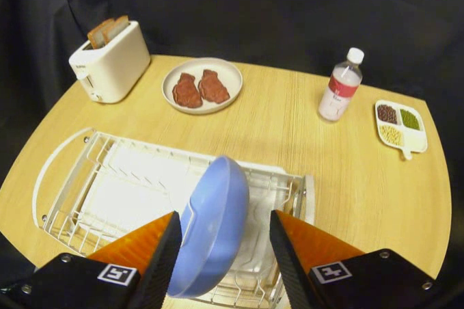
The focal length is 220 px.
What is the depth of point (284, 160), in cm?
40.0
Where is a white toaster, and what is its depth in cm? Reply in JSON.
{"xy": [109, 66], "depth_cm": 44.9}
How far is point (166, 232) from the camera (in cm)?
11.3
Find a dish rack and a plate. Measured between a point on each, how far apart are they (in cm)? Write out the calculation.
Dish rack: at (133, 178), depth: about 38.1 cm
Plate: at (194, 66), depth: about 58.1 cm
Offset in the image plane: about 30.5 cm
Depth offset = 58.1 - 38.1 = 20.0 cm
Distance = sqrt(offset in the image plane^2 + depth offset^2) = sqrt(30.5^2 + 20.0^2) = 36.5 cm
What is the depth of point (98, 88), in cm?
47.7
